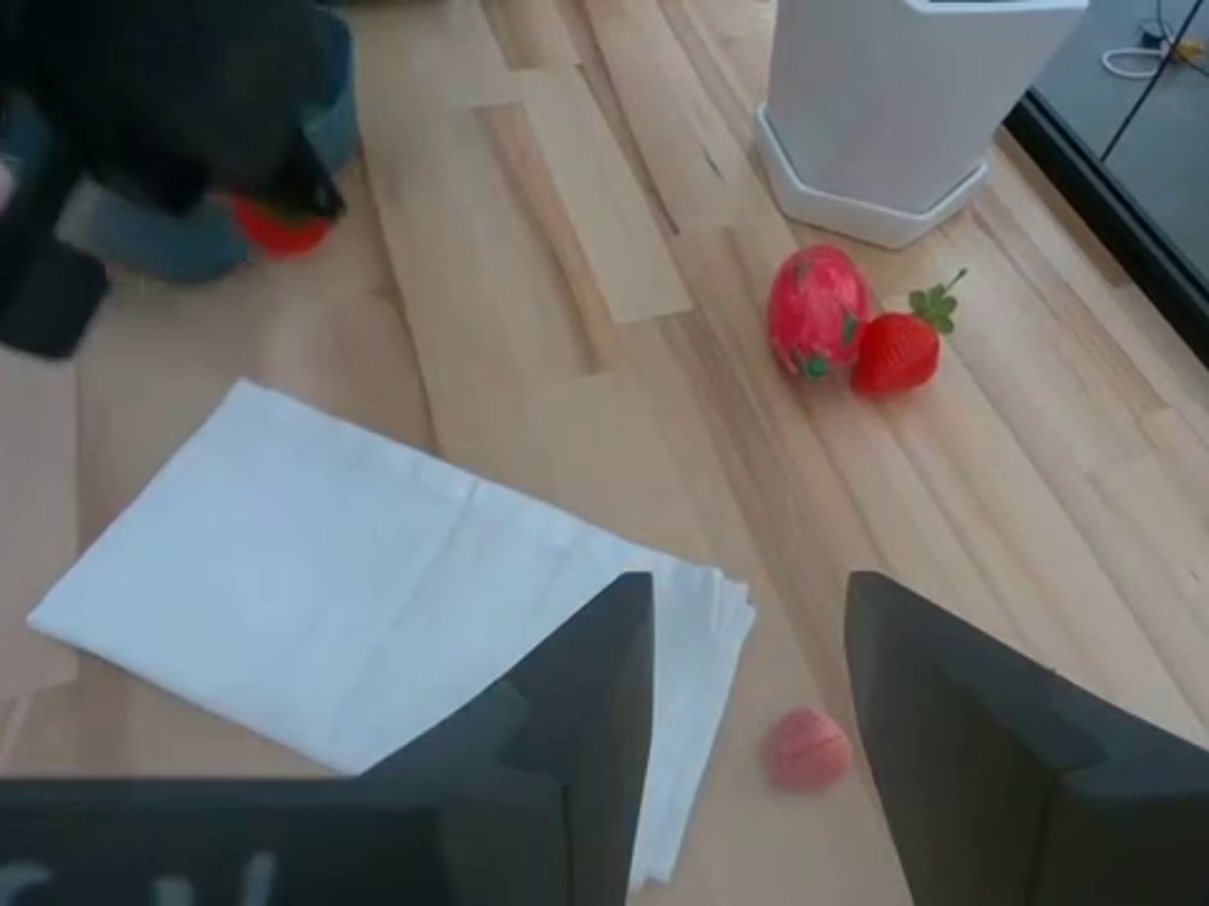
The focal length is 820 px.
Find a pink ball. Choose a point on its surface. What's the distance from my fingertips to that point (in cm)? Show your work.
Where the fingertips would meet: at (764, 596), depth ≈ 10.9 cm
Pink ball: at (809, 751), depth ≈ 28.0 cm
Ahead = object depth − fingertip depth = 28.0 − 10.9 = 17.1 cm
Right of the fingertips ≈ 3.2 cm
Down from the fingertips ≈ 8.2 cm
Straight-line distance = √(ahead² + right² + down²) = √(17.1² + 3.2² + 8.2²) = 19.2 cm
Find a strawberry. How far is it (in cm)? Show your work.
Pixel: (900, 353)
Opposite edges: (879, 317), (941, 344)
Apparent size = √((941 − 879)² + (344 − 317)²) = 68 px
Real size ≈ 3.1 cm
Distance from the camera = focal length × real size / apparent size = 820 × 3.1 / 68 = 37.4 cm
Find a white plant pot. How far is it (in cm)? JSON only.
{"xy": [900, 74], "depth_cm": 35.7}
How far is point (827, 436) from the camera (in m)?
0.38
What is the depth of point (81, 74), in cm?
21.5
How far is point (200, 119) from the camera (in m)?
0.22
